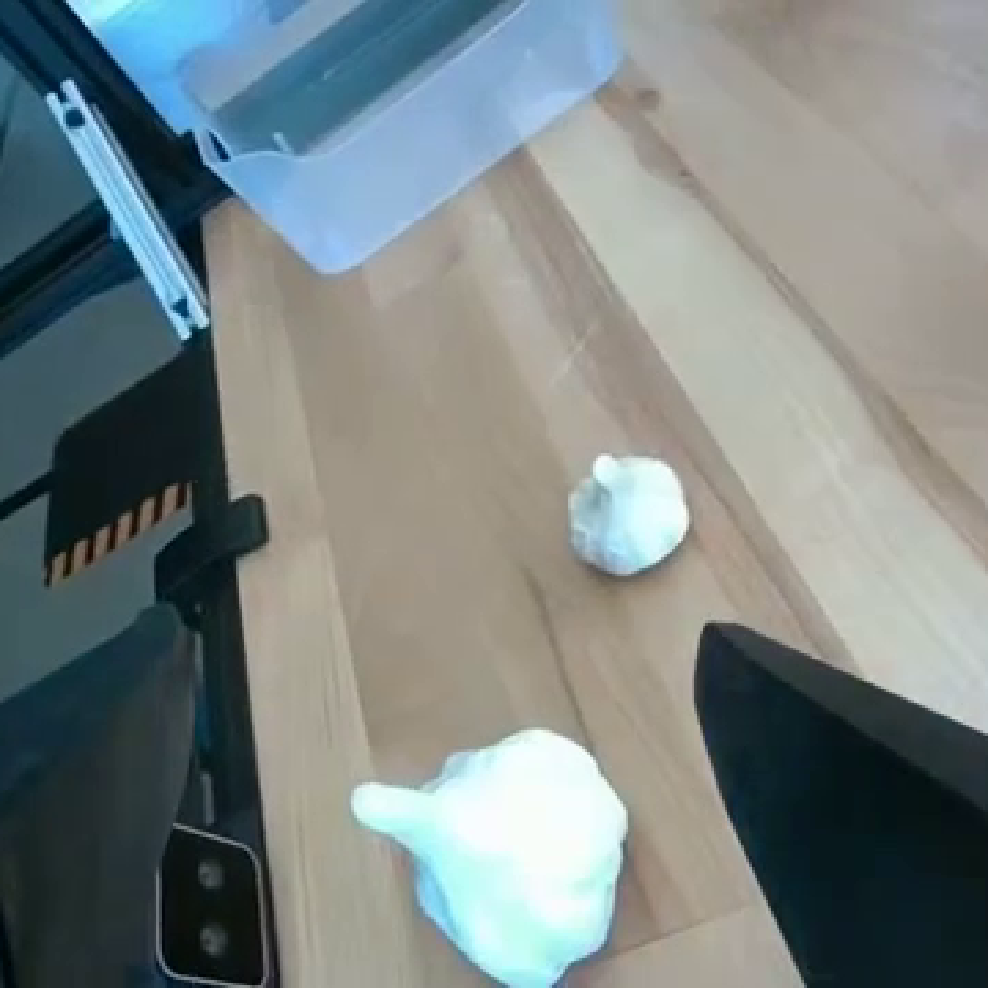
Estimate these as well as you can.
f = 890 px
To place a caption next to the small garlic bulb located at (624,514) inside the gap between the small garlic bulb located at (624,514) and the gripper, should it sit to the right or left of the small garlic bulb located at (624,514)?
Left
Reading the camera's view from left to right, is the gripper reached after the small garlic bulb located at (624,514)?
No
